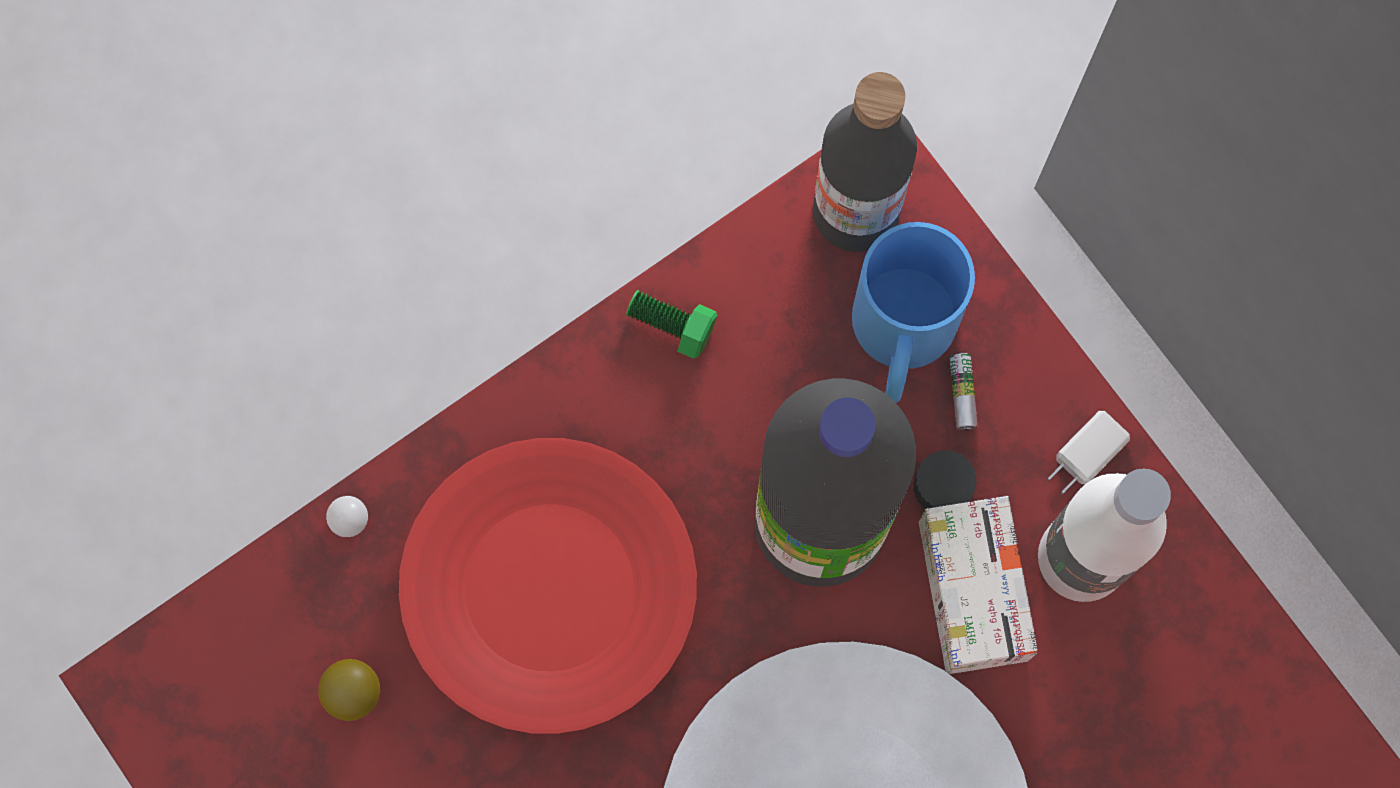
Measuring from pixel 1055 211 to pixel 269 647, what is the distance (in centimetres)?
105.3

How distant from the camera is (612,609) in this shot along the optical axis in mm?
1615

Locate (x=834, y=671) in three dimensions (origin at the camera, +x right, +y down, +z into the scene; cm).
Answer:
(8.8, 18.1, 159.5)

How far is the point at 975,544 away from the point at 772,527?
0.153 m

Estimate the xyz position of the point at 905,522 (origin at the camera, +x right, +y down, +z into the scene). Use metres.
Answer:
(0.137, 0.086, 1.632)

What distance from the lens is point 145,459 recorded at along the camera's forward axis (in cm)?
233.7

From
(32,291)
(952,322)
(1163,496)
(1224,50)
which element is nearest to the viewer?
(1163,496)

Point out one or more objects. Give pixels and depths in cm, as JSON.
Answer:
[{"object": "cap", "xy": [944, 480], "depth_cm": 161.4}, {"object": "ball", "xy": [347, 516], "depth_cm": 160.6}]

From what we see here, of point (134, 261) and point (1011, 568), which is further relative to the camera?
point (134, 261)

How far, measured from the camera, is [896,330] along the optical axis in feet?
5.130

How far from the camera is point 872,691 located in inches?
62.83

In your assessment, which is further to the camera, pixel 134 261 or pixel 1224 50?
pixel 134 261

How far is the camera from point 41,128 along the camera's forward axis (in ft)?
7.909

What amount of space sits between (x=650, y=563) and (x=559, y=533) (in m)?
0.065

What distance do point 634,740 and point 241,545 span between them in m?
0.823

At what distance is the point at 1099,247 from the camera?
233.2 cm

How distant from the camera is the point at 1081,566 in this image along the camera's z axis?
4.965 ft

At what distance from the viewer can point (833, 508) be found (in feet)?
4.536
